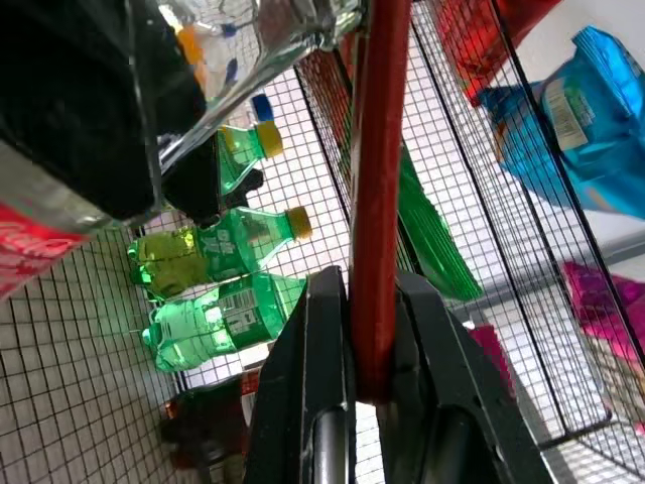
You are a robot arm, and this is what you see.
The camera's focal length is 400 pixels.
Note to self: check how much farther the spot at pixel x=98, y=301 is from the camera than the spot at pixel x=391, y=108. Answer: 8.4 in
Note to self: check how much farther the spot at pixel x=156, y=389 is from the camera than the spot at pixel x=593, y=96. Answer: 3.2 in
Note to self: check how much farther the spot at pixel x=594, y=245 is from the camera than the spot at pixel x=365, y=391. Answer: 7.7 in
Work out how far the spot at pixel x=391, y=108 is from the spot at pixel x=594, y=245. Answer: 10.5 in
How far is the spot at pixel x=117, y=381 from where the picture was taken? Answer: 10.6 in
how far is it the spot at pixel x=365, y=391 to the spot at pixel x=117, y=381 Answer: 10.2 in
